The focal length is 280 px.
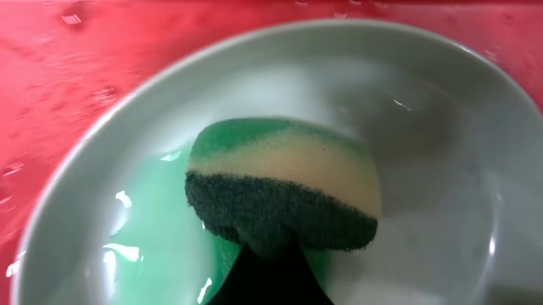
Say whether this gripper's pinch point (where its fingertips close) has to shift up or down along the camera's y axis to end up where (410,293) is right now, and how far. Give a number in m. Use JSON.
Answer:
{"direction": "down", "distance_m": 0.028}

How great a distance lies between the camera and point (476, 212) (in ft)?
0.366

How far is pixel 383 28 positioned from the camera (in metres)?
0.084

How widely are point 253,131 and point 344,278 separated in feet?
0.240

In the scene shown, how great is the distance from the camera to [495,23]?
0.095 m

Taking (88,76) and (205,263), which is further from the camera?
(205,263)

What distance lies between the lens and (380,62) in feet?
0.295

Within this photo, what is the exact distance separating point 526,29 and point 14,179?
178mm

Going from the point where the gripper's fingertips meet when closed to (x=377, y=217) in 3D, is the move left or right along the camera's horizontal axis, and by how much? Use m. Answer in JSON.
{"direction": "right", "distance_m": 0.042}

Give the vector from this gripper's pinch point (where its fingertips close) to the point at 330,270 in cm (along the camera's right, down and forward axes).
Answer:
(2.4, 1.4, 1.6)

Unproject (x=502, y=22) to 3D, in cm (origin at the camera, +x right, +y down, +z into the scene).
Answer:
(8.0, -4.6, 9.5)

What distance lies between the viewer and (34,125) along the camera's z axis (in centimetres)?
8.0

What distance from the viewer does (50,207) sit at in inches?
3.34

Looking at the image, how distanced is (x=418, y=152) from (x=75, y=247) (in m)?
0.126

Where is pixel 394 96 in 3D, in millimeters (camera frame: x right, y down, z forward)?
(42, -20, 95)

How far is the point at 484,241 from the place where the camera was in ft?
0.378

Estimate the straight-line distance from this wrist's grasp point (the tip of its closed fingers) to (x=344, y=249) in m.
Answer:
0.031

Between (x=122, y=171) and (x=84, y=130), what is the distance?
17 mm

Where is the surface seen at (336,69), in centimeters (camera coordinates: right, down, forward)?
(2.1, -2.7, 8.9)

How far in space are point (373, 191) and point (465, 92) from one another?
0.156 ft

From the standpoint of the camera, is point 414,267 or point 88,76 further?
point 414,267

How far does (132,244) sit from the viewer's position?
0.097m

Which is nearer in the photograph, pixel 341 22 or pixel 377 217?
pixel 341 22

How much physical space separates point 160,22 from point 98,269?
86mm

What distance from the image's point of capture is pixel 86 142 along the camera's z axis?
0.083 meters
